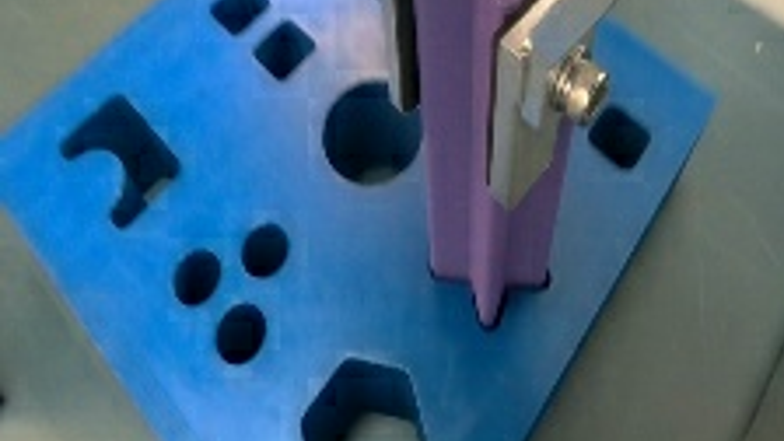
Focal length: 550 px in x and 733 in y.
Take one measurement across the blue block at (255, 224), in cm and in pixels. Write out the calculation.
True size ~ 23.6 cm
Opposite edges: (46, 100), (549, 398)
Size in the image = sqrt((549 - 46)**2 + (398 - 100)**2) = 585 px
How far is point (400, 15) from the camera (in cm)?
13.7
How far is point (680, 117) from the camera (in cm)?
23.9
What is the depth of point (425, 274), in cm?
20.9
